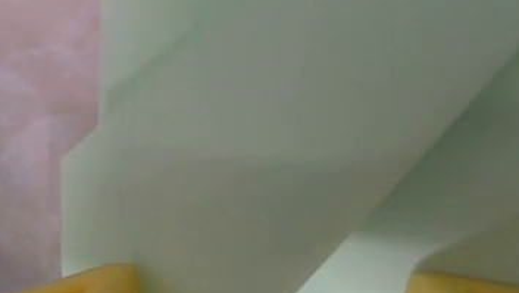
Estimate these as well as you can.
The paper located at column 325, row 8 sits 46 mm from the gripper's fingertips.
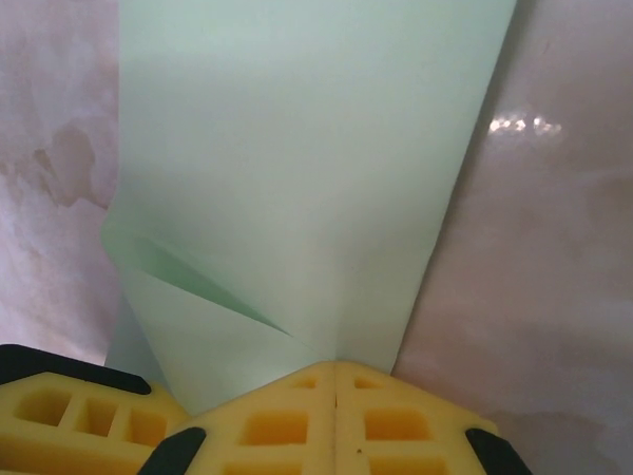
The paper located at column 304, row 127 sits 56 mm from the gripper's fingertips.
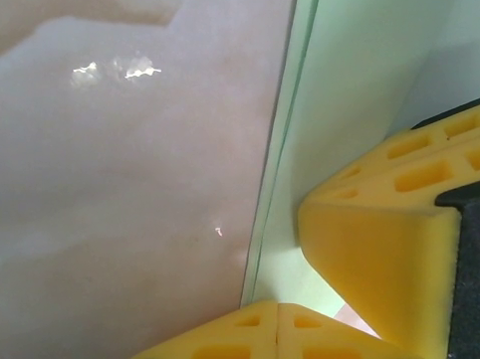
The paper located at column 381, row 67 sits 68 mm from the gripper's fingertips.
